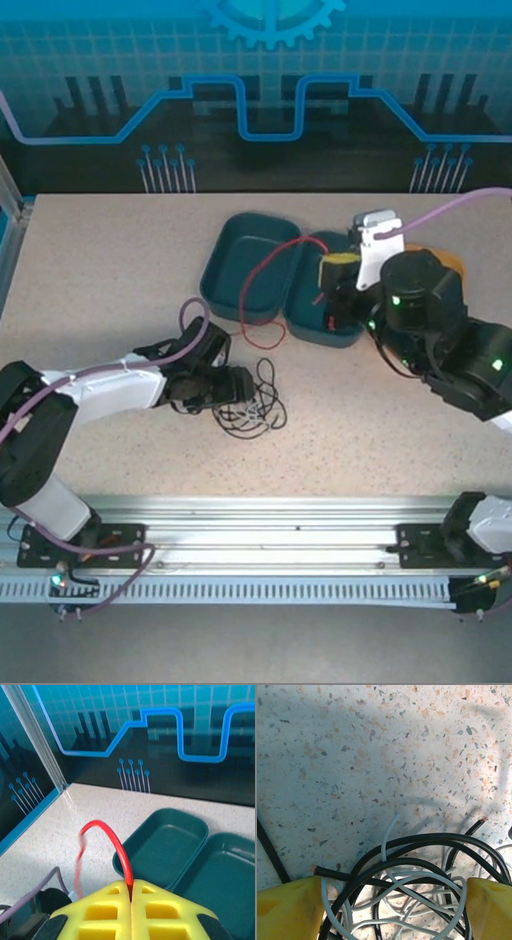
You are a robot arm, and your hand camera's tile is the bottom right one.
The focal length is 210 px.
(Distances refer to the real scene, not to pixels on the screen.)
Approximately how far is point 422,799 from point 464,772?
2.9 cm

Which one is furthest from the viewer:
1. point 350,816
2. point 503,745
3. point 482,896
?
point 503,745

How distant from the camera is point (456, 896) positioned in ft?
0.353

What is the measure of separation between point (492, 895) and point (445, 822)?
0.163 feet

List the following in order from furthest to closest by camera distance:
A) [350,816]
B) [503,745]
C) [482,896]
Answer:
[503,745]
[350,816]
[482,896]

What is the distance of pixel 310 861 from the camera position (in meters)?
0.092

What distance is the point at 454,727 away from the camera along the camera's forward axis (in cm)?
10.5

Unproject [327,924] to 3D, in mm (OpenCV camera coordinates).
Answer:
(-24, 49, 90)

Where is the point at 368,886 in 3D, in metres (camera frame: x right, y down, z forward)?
(-0.008, 0.037, 0.104)

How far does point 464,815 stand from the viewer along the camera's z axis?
0.118 meters

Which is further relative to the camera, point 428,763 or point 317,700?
point 428,763

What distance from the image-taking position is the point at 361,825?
0.319 ft

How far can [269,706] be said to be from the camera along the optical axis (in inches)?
3.01

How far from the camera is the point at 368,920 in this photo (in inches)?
4.25

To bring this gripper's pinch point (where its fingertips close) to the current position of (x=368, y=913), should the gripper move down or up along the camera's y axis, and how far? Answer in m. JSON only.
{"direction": "down", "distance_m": 0.019}

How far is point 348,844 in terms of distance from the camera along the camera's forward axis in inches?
3.80

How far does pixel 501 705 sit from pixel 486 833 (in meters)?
0.075

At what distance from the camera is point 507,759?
12.2cm

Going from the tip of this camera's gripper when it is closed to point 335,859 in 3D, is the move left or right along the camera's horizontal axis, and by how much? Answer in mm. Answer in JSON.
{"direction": "left", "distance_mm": 27}

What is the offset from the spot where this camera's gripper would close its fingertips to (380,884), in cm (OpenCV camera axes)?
(-0.7, -0.2, 0.0)

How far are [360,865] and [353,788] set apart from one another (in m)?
0.036

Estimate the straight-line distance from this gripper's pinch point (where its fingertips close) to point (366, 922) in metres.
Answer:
0.030

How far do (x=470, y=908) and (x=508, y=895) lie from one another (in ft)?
0.069

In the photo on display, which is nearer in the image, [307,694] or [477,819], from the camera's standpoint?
[307,694]

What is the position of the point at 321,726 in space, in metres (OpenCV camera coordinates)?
(-0.025, -0.035, 0.084)

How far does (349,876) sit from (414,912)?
0.053 meters
